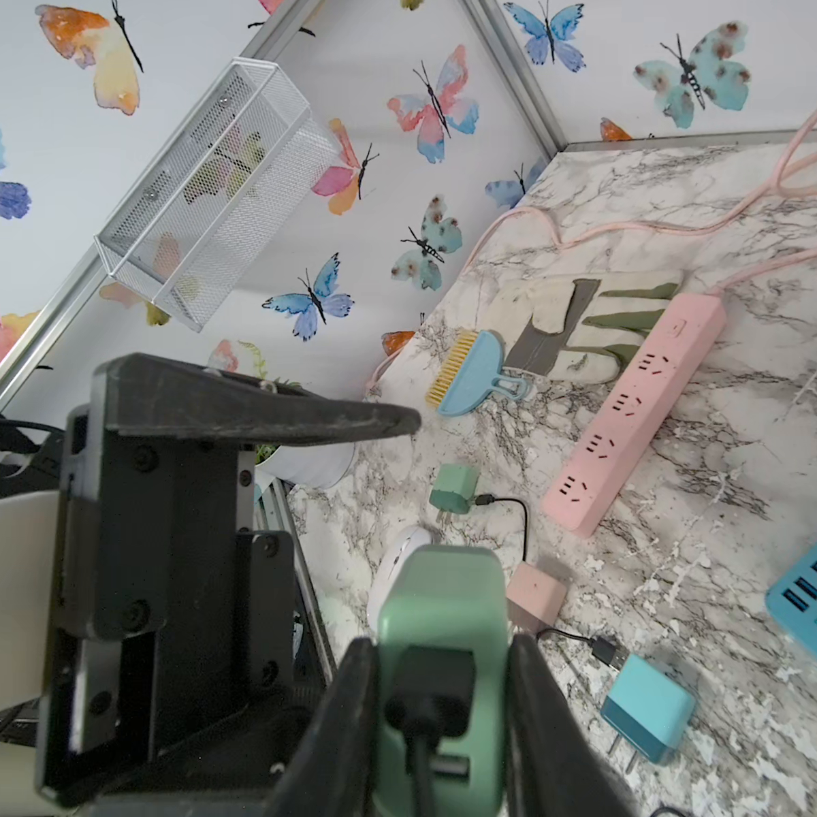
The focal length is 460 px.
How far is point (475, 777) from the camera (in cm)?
6.2
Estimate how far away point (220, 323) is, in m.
0.688
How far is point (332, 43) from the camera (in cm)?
61.5
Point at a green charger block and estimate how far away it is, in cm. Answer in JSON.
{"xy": [446, 605], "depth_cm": 8.1}
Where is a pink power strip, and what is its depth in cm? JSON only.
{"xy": [613, 440], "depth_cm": 39.0}
